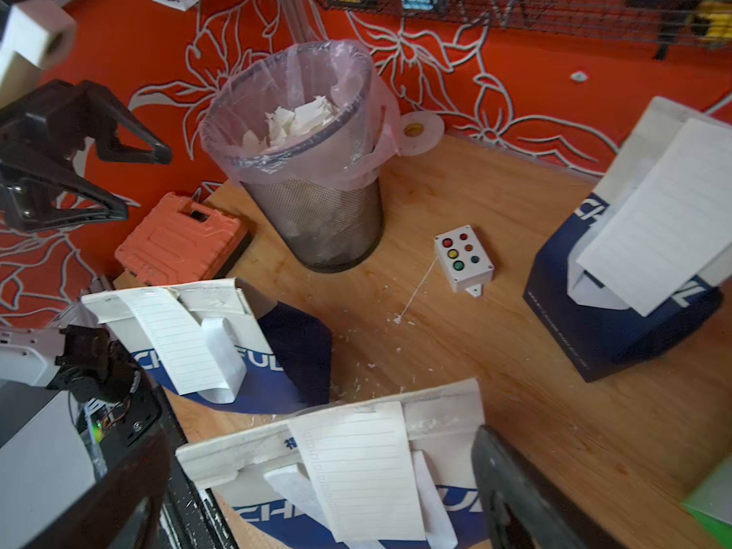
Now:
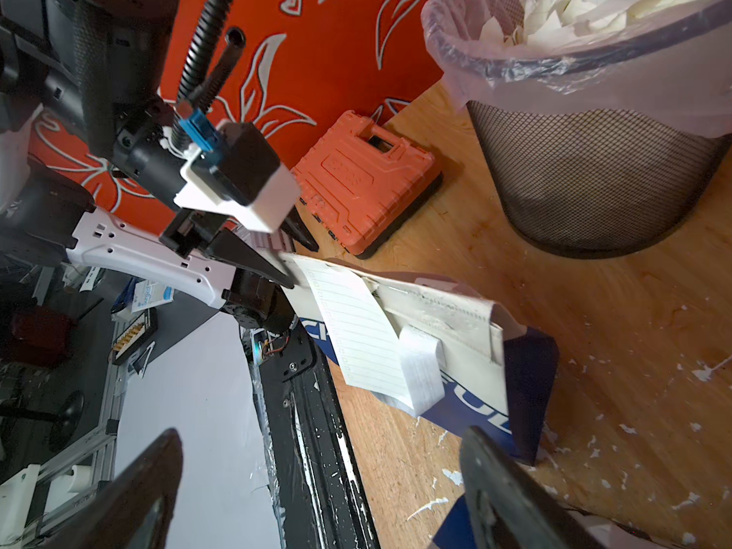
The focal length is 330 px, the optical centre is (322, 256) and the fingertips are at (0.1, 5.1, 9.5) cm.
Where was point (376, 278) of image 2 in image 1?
[179, 287]
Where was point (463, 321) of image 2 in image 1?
[226, 293]
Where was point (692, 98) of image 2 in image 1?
[328, 173]
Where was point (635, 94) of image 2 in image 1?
[302, 172]
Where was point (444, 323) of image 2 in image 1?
[219, 301]
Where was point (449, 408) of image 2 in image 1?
[254, 379]
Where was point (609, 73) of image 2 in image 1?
[285, 162]
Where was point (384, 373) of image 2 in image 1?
[204, 369]
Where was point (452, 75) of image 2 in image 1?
[221, 165]
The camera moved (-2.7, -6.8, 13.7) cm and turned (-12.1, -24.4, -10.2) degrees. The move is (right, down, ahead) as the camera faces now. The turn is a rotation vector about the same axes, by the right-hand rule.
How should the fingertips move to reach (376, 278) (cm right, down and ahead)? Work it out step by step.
Match in image 1: (179, 287)
Lens distortion: small
With the camera's turn undone = (179, 287) rotated by (12.1, 24.4, 10.2) degrees = (330, 205)
Disparity in y = 205 − 278 = -73 px
Pixels from centre = 205 − 256 = -51 px
Depth = (focal length × move down − pixels from centre × move ahead) / disparity = (330 × (-6.8) − (-51) × 13.7) / (-73) = (-2244 − (-698.7)) / (-73) = -1545.3 / (-73) = 21.2 cm
Right of the camera = (x − centre x) × depth / focal length = (376 − 322) × 21.2 / 330 = 3.5 cm
Down from the camera = (y − centre y) × depth / focal length = (278 − 256) × 21.2 / 330 = 1.4 cm
From the fingertips = (right, down, depth) − fingertips = (3.5, 1.4, 21.2) − (0.1, 5.1, 9.5) = (3.4, -3.7, 11.7) cm
Is that point where the fingertips would close? no
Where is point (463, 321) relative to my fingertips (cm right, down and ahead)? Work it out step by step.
Match in image 1: (226, 293)
Lens distortion: small
With the camera's turn undone = (226, 293) rotated by (12.1, 24.4, 10.2) degrees = (371, 218)
Disparity in y = 218 − 321 = -103 px
Pixels from centre = 218 − 256 = -38 px
Depth = (focal length × move down − pixels from centre × move ahead) / disparity = (330 × (-6.8) − (-38) × 13.7) / (-103) = (-2244 − (-520.6)) / (-103) = -1723.4 / (-103) = 16.7 cm
Right of the camera ≈ 7.2 cm
Down from the camera ≈ 3.0 cm
From the fingertips = (right, down, depth) − fingertips = (7.2, 3.0, 16.7) − (0.1, 5.1, 9.5) = (7.1, -2.1, 7.2) cm
Is that point where the fingertips would close? no
